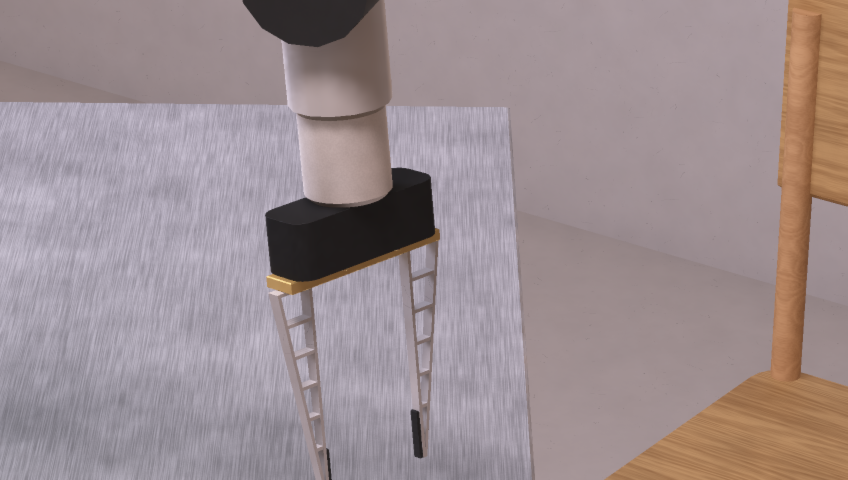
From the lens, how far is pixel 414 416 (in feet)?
5.32

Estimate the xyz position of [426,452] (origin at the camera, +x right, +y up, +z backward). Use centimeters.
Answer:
(0.1, -10.5, -162.9)

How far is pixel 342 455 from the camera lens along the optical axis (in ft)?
6.08

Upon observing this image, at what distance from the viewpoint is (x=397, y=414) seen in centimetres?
189.9

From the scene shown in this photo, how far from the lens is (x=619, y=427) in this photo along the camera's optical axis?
3.96 m

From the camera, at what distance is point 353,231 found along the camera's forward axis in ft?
5.08

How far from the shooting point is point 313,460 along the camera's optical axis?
5.190 feet

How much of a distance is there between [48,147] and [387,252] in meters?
0.74

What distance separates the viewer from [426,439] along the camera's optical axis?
1.63m

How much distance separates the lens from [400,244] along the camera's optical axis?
1.57 m

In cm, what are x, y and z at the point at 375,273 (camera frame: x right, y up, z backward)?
(-3.1, -2.1, -207.8)

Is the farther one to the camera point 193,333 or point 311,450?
point 193,333

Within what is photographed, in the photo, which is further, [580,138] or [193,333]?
[580,138]

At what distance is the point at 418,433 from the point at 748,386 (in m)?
1.45

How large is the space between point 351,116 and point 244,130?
770mm

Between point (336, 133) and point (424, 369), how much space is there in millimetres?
149

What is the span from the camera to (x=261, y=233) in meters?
2.13

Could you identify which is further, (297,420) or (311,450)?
(297,420)

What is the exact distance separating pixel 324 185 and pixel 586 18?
2864mm

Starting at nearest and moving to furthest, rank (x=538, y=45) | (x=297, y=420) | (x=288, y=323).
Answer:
(x=288, y=323), (x=297, y=420), (x=538, y=45)

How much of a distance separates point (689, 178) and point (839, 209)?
0.23 meters

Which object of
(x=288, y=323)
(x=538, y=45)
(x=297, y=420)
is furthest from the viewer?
(x=538, y=45)

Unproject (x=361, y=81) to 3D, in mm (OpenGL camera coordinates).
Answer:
(-29, 73, -1523)
